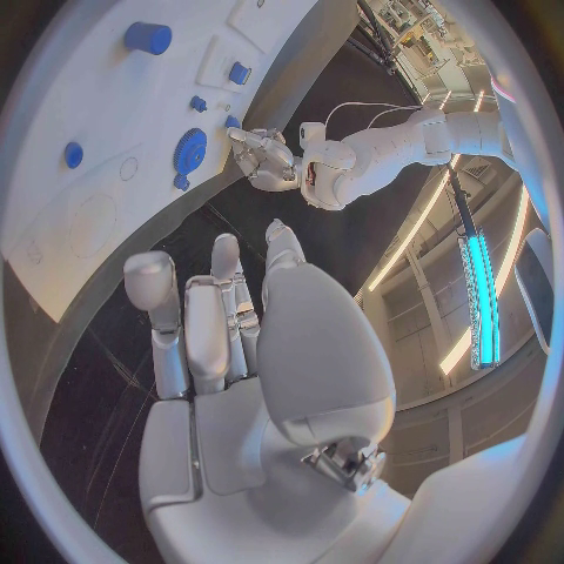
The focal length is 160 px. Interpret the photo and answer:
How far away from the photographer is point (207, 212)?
0.77 m

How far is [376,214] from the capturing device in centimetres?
101.5

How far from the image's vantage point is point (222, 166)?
1.089ft

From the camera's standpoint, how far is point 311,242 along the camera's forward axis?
108.6 centimetres

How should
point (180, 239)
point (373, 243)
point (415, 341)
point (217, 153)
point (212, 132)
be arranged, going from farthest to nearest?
point (415, 341), point (373, 243), point (180, 239), point (217, 153), point (212, 132)

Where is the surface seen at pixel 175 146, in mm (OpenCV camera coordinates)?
(-134, -144, 155)

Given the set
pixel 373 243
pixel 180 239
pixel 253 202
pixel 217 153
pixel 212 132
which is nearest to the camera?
pixel 212 132

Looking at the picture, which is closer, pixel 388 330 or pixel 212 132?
pixel 212 132

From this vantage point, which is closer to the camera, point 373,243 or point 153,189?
point 153,189

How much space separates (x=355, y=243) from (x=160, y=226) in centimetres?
120.2

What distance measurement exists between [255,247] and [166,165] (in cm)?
77.1

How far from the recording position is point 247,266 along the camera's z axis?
872mm

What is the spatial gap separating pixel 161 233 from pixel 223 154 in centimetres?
18.8

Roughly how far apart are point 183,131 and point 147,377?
2.317 feet

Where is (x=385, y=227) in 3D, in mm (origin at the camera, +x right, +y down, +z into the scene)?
(871, -348, 1061)

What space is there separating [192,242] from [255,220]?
0.39 m

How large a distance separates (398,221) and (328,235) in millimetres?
652

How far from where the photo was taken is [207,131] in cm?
19.3

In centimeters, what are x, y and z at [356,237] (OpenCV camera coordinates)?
(60.1, -26.4, 109.0)

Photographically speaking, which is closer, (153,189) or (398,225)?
(153,189)

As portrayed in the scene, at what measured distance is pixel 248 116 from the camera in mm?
270

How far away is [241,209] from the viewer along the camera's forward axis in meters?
0.86

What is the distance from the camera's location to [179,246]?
0.67 metres
